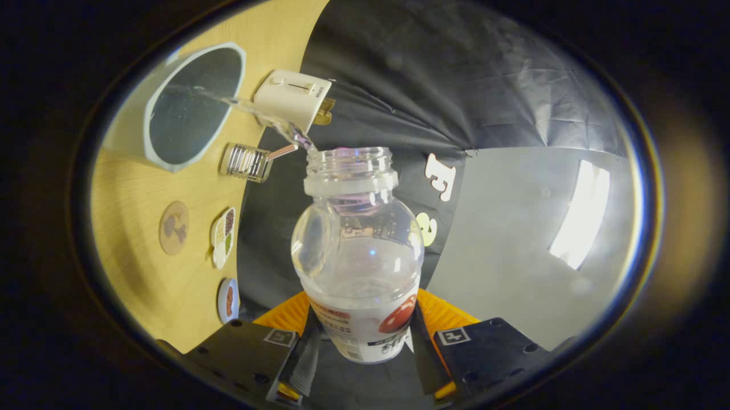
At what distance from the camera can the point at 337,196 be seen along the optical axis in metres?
0.07

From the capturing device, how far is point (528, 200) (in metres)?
1.03

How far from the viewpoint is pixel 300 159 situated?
0.74 meters

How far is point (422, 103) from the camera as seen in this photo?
79.3cm

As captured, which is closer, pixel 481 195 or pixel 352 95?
pixel 352 95

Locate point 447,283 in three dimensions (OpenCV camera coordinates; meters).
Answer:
(0.691, 0.728, 1.439)

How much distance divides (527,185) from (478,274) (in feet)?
2.98

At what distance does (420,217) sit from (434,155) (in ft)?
1.63

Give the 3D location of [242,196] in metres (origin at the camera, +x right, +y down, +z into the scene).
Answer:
(-0.385, -0.055, 0.469)

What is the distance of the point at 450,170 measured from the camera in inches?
51.14

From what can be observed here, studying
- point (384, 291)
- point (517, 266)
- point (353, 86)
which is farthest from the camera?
point (517, 266)

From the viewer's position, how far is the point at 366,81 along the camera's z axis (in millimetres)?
660

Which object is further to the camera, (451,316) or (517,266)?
(517,266)

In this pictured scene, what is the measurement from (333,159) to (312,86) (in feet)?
1.22

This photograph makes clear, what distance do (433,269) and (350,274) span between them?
1452 mm

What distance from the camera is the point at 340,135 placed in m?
0.81

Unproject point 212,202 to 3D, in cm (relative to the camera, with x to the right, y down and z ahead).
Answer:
(-29.1, -2.1, 25.4)

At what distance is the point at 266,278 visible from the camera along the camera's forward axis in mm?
683

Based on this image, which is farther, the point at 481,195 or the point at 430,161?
the point at 481,195

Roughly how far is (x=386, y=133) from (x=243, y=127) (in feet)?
2.61

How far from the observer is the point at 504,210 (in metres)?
1.18

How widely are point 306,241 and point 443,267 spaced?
165.0cm

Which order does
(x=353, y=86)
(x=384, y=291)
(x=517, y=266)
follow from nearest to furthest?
(x=384, y=291), (x=353, y=86), (x=517, y=266)
